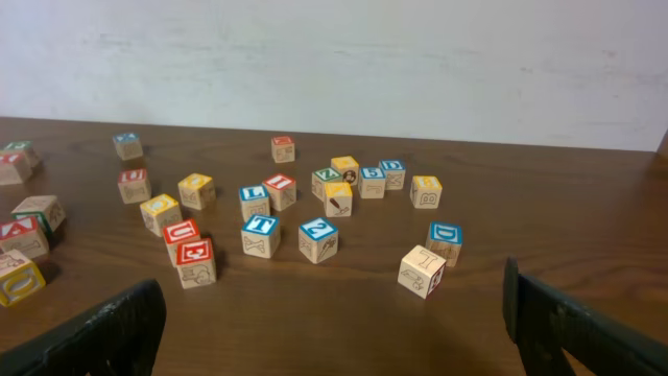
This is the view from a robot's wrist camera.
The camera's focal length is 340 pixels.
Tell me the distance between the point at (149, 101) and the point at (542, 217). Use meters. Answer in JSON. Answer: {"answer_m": 0.648}
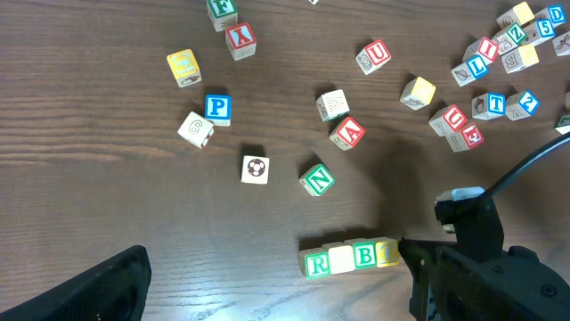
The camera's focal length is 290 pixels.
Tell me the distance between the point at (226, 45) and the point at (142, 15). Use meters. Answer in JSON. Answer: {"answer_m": 0.112}
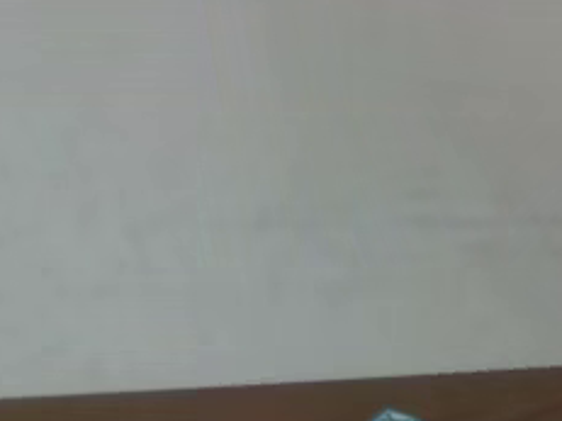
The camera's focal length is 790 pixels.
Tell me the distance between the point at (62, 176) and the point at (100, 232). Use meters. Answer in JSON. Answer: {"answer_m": 0.051}
